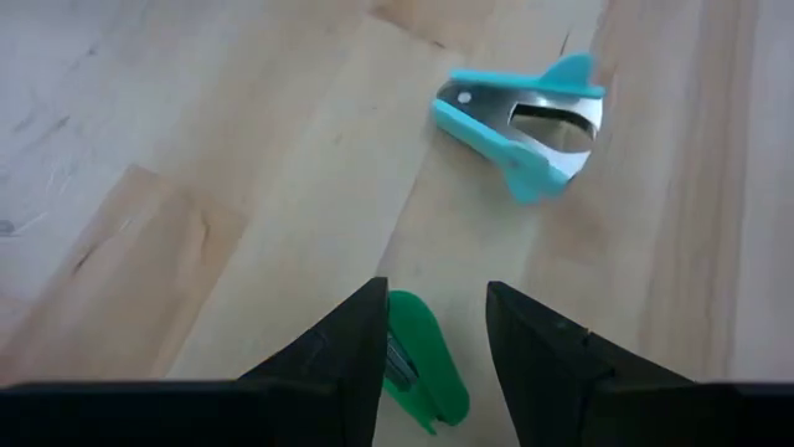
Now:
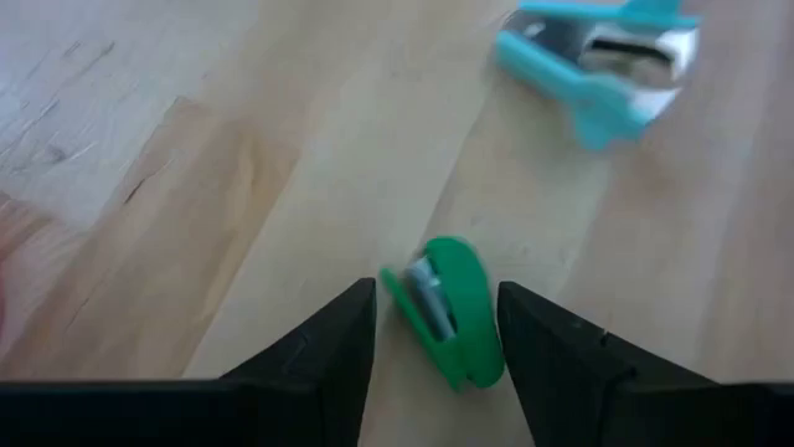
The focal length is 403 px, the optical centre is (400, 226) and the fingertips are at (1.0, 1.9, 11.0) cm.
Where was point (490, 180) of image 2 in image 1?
[431, 233]
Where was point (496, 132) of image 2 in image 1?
[435, 189]
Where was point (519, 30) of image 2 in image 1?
[452, 97]
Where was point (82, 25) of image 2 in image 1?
[38, 96]
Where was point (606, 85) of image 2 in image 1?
[529, 149]
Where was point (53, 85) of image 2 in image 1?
[4, 157]
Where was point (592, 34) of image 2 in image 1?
[516, 101]
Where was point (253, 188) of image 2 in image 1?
[203, 251]
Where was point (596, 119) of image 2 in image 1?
[523, 178]
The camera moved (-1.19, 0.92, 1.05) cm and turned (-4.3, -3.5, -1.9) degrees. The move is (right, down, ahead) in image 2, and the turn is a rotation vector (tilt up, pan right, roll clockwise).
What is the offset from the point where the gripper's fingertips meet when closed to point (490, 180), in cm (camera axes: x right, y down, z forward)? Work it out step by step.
In image 1: (431, 233)
Lens distortion: small
Corrected for the turn = (431, 233) rotated by (4.3, 3.5, 1.9) degrees = (456, 204)
Shift in x = 456 - 490 = -34 px
Pixels from centre = 456 - 400 = 56 px
Depth = (focal length · move right - pixels from centre · move ahead) / shift = (403 · (-1.19) - 56 · 1.05) / (-34) = (-479.57 - 58.8) / (-34) = -538.37 / (-34) = 15.8 cm
Right of the camera = (x - centre x) · depth / focal length = (490 - 400) · 15.8 / 403 = 3.5 cm
Down from the camera = (y - centre y) · depth / focal length = (180 - 226) · 15.8 / 403 = -1.8 cm
From the fingertips = (right, down, depth) - fingertips = (3.5, -1.8, 15.8) - (1.0, 1.9, 11.0) = (2.5, -3.7, 4.8) cm
If I closed now, would that point be between the fingertips? no
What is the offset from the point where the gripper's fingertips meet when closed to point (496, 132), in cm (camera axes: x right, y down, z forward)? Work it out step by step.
In image 1: (435, 189)
Lens distortion: small
Corrected for the turn = (435, 189) rotated by (4.3, 3.5, 1.9) degrees = (462, 159)
Shift in x = 462 - 496 = -34 px
Pixels from centre = 462 - 400 = 62 px
Depth = (focal length · move right - pixels from centre · move ahead) / shift = (403 · (-1.19) - 62 · 1.05) / (-34) = (-479.57 - 65.1) / (-34) = -544.67 / (-34) = 16.0 cm
Right of the camera = (x - centre x) · depth / focal length = (496 - 400) · 16.0 / 403 = 3.8 cm
Down from the camera = (y - centre y) · depth / focal length = (132 - 226) · 16.0 / 403 = -3.7 cm
From the fingertips = (right, down, depth) - fingertips = (3.8, -3.7, 16.0) - (1.0, 1.9, 11.0) = (2.8, -5.6, 5.0) cm
If I closed now, would that point be between the fingertips? no
